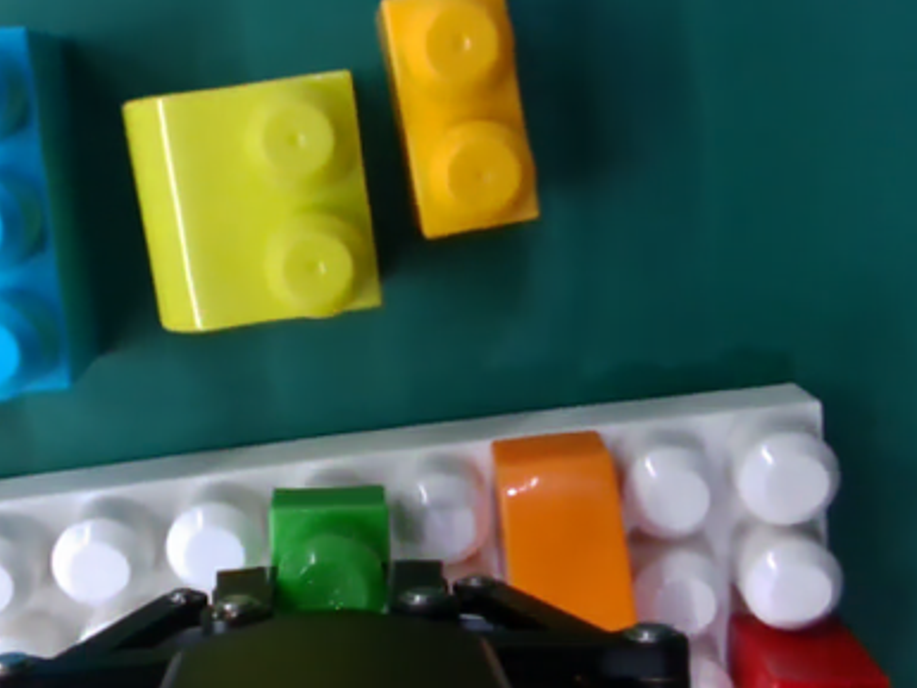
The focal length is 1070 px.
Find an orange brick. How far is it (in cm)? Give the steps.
Pixel: (553, 470)
Endpoints: (504, 541), (622, 527)
Apparent size = √((622 − 504)² + (541 − 527)²) = 119 px
Actual size ≈ 3.2 cm
Distance from the camera = focal length × actual size ÷ apparent size = 1070 × 3.2 ÷ 119 = 28.8 cm
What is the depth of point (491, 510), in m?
0.309
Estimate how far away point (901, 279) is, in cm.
32.8
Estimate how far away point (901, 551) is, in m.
0.345
